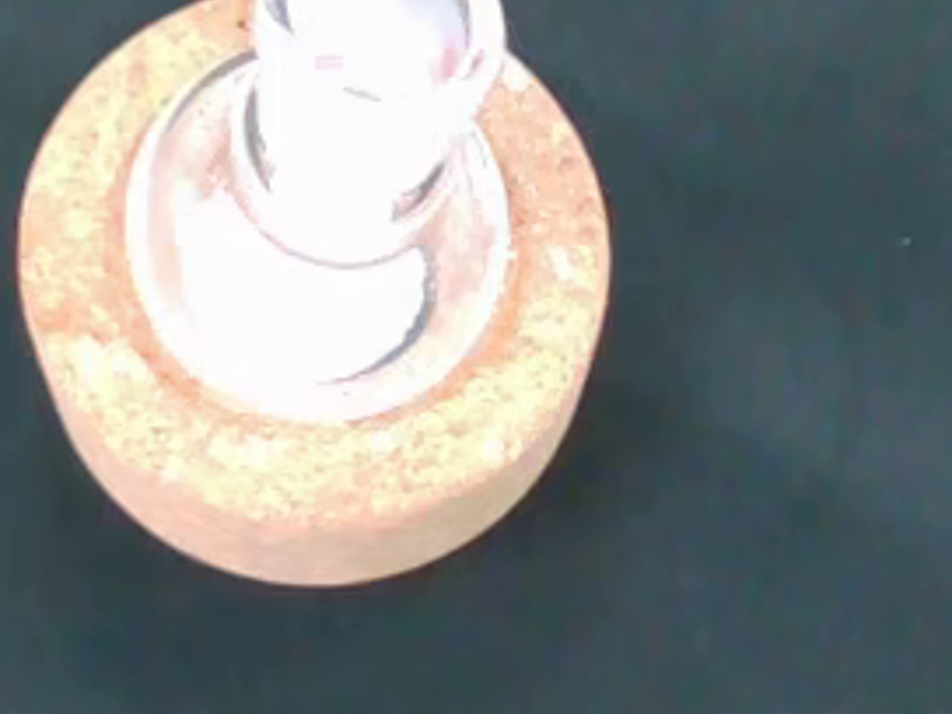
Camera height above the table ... 30 centimeters
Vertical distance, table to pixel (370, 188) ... 6 centimeters
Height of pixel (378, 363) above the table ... 3 centimeters
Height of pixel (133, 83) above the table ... 3 centimeters
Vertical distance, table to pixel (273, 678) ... 0 centimeters
